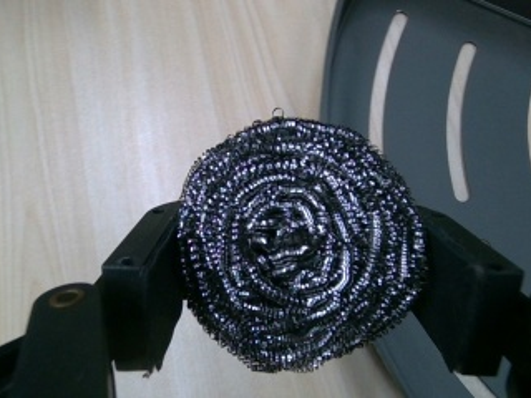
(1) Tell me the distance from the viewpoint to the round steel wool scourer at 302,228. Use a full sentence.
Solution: The distance from the camera to the round steel wool scourer at 302,228 is 2.5 inches.
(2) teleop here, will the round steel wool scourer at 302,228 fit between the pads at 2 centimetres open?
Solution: no
